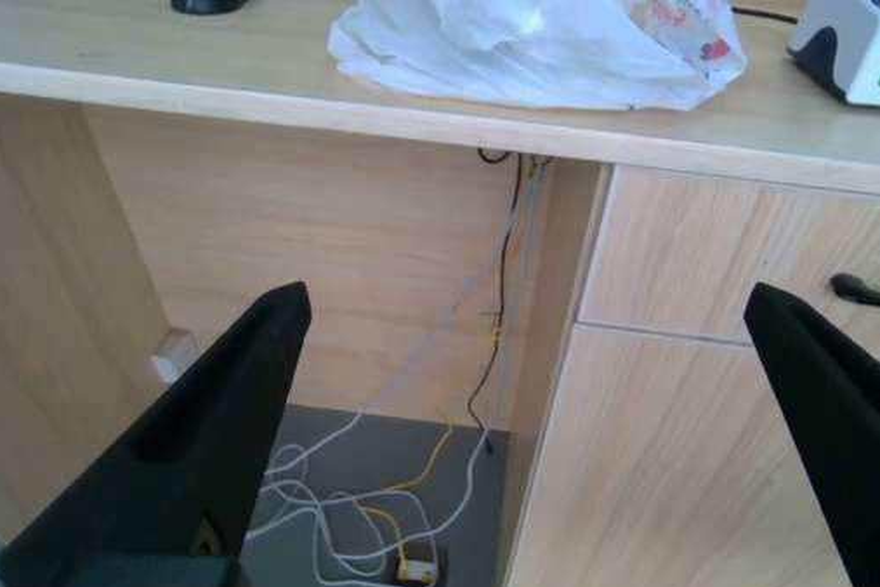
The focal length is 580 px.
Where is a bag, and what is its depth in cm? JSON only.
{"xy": [623, 54], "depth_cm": 27.3}
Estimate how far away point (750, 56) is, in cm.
44.1
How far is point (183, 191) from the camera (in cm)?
95.7
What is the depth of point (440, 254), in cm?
98.1
